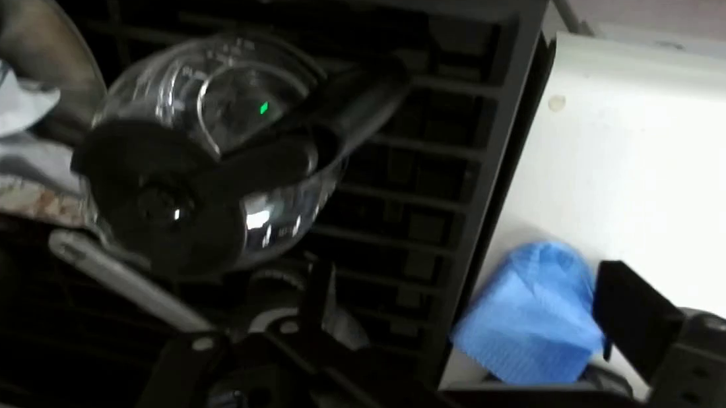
Tell me how far it is between point <358, 89> and point <382, 405>. In cm, please.

20.7 cm

Identify whichever of point <358, 89> and point <544, 326> lies farther from the camera.

Point <544, 326>

I'd like to know the distance between point <602, 79> and point <206, 350>. In cm, please.

34.1 cm

Which is more close to camera, point <102, 83> or point <206, 350>?

Point <206, 350>

What is the depth value of point <602, 79>? In cm, please.

34.8 cm

please estimate depth for point <382, 405>
In cm, please.

8.1 cm

please estimate depth for point <477, 200>
In cm, please.

38.6 cm

